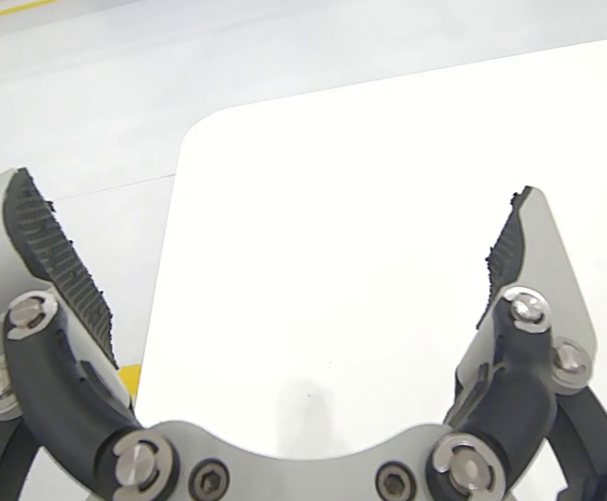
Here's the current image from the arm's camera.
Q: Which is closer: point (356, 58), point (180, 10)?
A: Point (356, 58).
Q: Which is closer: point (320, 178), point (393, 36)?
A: Point (320, 178).
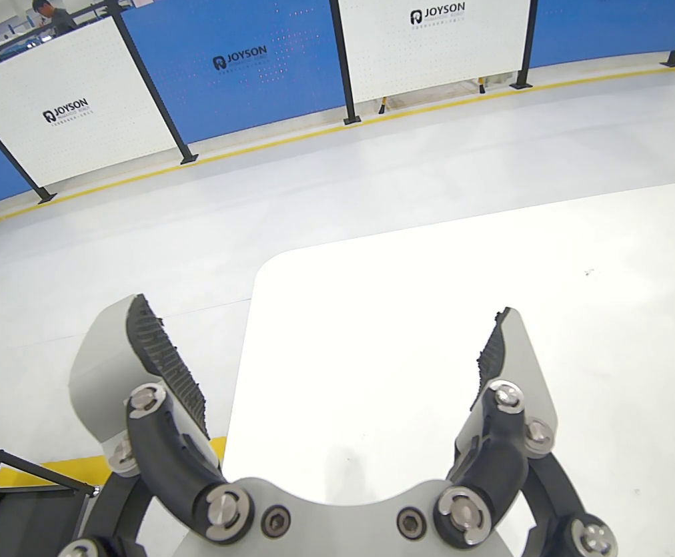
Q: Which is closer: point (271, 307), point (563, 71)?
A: Point (271, 307).
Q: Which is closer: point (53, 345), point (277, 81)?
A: Point (53, 345).
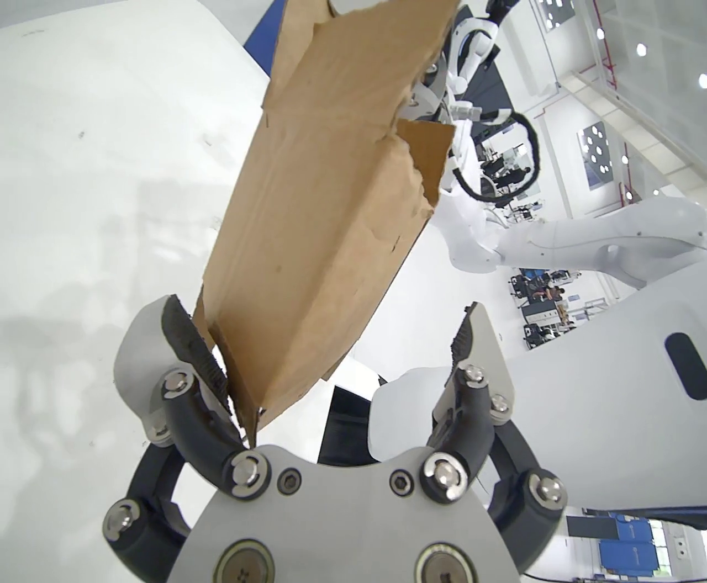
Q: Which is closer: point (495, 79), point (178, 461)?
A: Point (178, 461).
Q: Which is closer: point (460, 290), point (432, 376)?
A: Point (432, 376).
